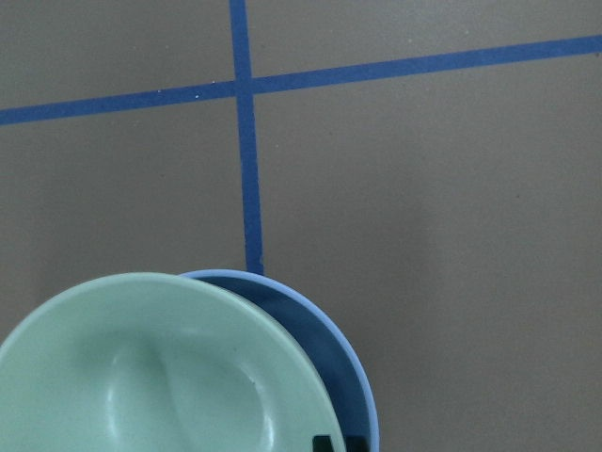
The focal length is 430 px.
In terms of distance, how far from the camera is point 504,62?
0.24m

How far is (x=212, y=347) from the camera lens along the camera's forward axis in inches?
7.72

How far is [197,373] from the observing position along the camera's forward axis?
0.666ft

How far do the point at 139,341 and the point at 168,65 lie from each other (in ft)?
0.53

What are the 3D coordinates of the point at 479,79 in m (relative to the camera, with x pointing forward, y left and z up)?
(0.242, -0.099, 0.081)

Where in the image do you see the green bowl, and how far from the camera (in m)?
(161, 378), 0.204 m

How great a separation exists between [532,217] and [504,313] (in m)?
0.05

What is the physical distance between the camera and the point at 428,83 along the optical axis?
0.802ft

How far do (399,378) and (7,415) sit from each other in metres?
0.18

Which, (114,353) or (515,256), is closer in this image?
(114,353)

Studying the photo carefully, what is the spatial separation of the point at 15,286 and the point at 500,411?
28.1 centimetres

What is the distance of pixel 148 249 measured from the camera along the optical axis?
0.822 ft

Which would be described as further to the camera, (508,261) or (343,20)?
(343,20)

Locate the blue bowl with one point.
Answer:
(339, 358)

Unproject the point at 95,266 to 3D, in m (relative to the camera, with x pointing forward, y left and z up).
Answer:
(0.252, 0.120, -0.024)

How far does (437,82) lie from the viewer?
24.4 cm

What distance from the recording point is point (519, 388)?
22.6 centimetres

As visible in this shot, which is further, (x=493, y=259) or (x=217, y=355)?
(x=493, y=259)

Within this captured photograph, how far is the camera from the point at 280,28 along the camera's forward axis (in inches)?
10.09
